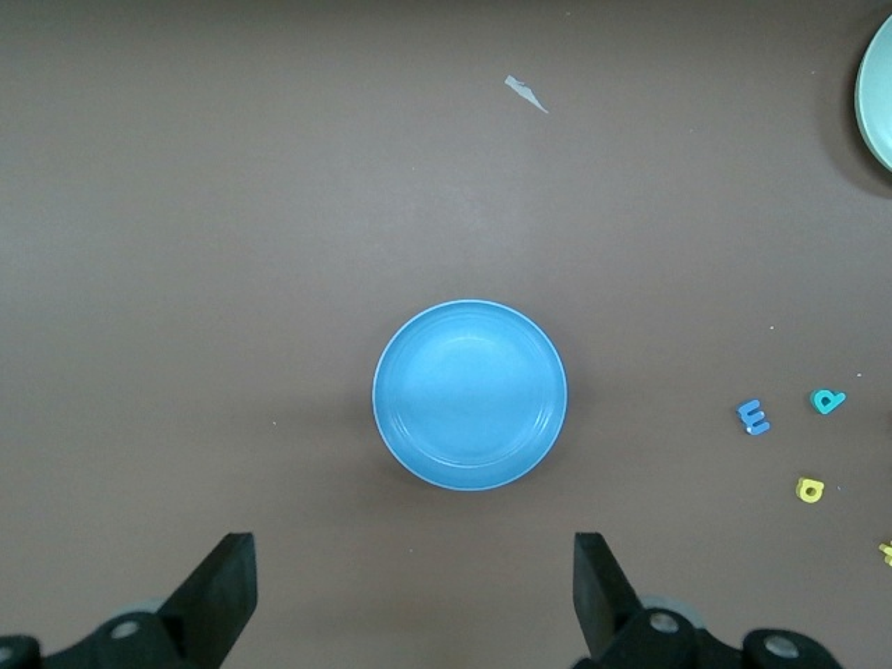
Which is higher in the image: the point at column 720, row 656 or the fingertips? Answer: the fingertips
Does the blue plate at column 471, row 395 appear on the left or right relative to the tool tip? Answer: right
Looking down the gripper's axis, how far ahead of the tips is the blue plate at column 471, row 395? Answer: 40 centimetres
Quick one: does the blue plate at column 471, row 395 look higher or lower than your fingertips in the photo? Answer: higher
